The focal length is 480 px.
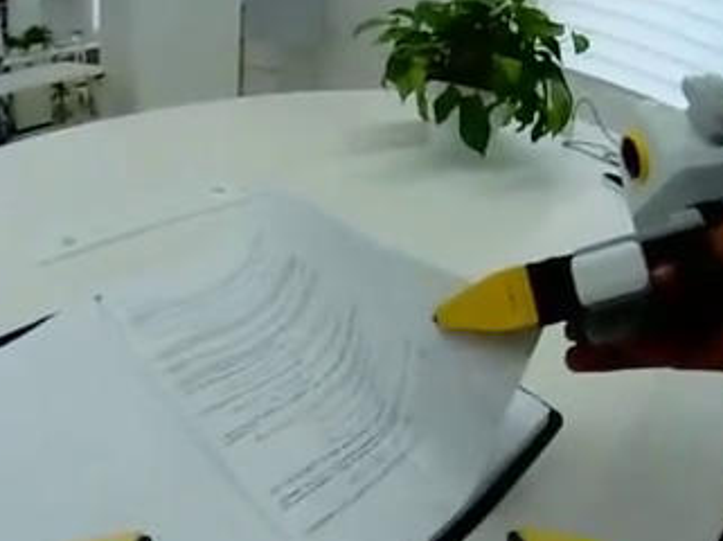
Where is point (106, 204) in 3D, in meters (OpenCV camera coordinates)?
(-0.309, -0.088, 0.520)

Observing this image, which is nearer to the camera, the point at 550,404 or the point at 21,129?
the point at 550,404

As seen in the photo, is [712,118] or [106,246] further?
[106,246]

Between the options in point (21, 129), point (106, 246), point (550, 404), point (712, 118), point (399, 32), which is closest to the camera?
point (712, 118)

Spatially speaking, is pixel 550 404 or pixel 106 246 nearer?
pixel 550 404

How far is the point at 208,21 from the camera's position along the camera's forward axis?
100.95 inches

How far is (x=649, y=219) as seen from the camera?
8.61 inches

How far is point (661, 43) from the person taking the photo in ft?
5.744

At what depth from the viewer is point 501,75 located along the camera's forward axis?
675mm

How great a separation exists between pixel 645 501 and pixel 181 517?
0.915ft

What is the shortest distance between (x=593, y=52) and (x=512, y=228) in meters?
2.022

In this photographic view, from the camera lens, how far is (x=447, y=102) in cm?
77.2

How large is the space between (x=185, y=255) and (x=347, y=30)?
9.551 ft

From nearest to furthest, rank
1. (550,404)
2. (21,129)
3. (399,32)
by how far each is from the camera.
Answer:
1. (550,404)
2. (399,32)
3. (21,129)

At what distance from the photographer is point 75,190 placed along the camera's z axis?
555 millimetres

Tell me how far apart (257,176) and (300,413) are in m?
0.432

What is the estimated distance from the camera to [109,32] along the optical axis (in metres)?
2.397

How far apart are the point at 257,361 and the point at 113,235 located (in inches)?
10.34

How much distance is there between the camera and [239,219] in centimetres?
50.9

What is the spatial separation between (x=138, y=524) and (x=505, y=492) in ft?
0.662

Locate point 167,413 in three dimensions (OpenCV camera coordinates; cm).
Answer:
(-11.4, 8.3, 25.5)

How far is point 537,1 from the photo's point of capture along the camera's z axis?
6.806ft

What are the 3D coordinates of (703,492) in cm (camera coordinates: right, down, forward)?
(24.8, 14.6, 24.4)
